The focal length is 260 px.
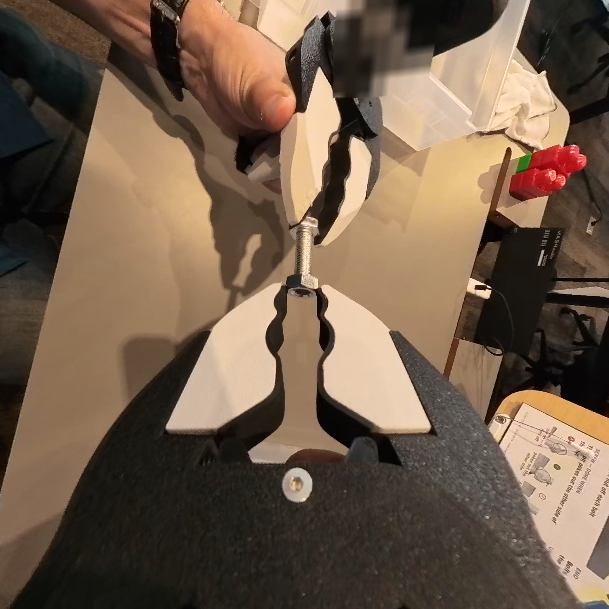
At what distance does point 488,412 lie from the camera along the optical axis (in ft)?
5.489

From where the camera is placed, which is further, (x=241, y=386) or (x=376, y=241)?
(x=376, y=241)

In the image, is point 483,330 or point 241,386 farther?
point 483,330

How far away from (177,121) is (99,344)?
243 millimetres

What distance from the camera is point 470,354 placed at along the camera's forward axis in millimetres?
513

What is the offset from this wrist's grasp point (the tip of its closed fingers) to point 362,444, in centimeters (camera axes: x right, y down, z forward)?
(1.6, 4.1, -8.5)

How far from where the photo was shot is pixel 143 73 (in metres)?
0.248

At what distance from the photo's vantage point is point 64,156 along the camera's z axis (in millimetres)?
367

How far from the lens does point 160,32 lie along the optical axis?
17.6 centimetres

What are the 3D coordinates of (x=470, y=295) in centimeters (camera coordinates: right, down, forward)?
(33.6, -1.8, 51.8)

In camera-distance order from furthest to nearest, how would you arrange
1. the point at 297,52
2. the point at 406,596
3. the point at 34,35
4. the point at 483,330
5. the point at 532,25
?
the point at 532,25 > the point at 483,330 > the point at 34,35 > the point at 297,52 > the point at 406,596

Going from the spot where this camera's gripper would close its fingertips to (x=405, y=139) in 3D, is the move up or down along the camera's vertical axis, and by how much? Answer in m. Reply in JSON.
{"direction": "up", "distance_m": 0.236}

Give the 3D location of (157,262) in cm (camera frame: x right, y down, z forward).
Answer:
(-15.7, -4.5, 27.3)

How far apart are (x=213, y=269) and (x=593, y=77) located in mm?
3160

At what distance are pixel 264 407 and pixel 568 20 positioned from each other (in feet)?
10.631

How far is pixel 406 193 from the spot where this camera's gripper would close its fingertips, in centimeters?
34.2

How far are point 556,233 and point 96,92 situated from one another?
806 millimetres

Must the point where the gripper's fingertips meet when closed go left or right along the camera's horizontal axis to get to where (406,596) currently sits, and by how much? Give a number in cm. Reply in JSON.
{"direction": "right", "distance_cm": 1.7}

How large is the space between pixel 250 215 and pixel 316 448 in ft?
1.133

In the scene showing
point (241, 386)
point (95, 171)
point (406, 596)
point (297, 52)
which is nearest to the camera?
point (406, 596)

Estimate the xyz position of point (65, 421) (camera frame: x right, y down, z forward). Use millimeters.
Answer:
(-240, 117, 257)

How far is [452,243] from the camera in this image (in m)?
0.454

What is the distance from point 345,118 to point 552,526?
49.3 centimetres

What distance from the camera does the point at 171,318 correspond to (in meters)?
0.285

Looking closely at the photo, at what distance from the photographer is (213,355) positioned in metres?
0.084

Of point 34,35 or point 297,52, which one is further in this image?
point 34,35

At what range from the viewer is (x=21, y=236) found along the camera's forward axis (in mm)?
367
